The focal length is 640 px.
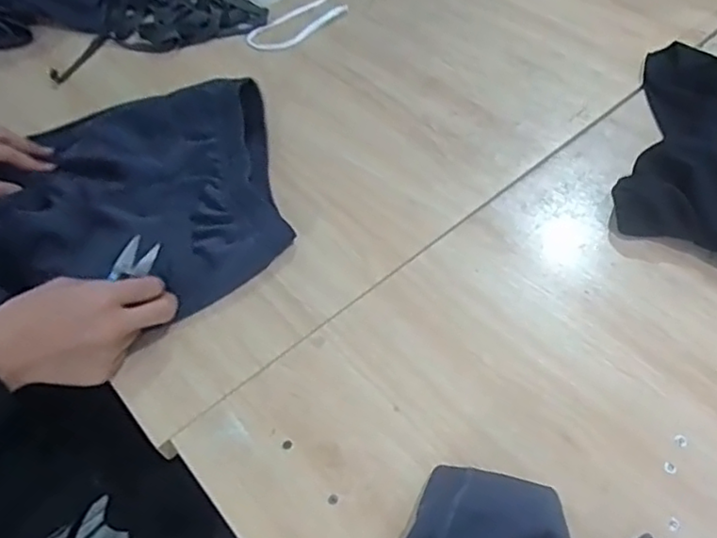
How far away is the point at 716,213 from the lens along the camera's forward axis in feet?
1.947

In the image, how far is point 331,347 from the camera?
2.060 ft

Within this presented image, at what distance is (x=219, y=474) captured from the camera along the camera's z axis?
0.559 metres

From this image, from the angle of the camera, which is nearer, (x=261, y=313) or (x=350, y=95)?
(x=261, y=313)

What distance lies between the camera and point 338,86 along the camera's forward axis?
33.59 inches

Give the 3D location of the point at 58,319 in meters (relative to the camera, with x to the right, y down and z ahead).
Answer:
(-0.249, 0.043, 0.601)

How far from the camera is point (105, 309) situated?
0.610 m

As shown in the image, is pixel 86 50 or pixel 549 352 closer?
pixel 549 352

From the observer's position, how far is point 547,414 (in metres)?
0.536

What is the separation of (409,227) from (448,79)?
0.272 m

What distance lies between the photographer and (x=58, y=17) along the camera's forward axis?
1.059m

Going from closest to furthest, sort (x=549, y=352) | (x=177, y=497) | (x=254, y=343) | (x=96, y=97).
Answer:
(x=549, y=352) < (x=254, y=343) < (x=96, y=97) < (x=177, y=497)

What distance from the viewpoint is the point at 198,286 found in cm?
68.3

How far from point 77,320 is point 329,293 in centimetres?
21.9

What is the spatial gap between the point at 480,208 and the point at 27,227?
0.476 meters

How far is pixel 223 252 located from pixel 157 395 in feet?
0.494

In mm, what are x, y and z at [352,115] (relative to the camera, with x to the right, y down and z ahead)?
(-4, -190, 813)

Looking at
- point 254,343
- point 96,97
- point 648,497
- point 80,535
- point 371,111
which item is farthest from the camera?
point 80,535

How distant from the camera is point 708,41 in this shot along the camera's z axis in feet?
2.654

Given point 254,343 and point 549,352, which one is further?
point 254,343

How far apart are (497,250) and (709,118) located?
0.985ft

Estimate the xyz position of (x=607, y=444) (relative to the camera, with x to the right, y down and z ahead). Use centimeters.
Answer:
(20.6, 14.6, 50.8)

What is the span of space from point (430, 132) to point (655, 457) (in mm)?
460
